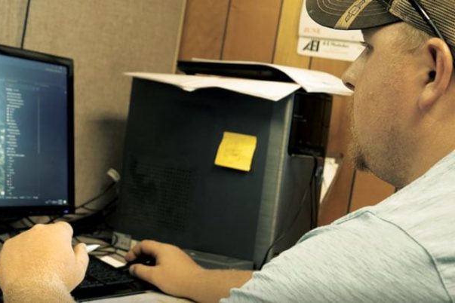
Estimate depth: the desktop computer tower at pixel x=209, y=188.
2187 millimeters
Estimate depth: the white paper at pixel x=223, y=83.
2161 millimeters
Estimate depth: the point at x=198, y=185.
2197 millimeters
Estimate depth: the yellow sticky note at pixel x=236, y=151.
2166 millimeters
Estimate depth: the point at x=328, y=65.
2444 millimeters
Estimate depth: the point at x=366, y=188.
2392 millimeters
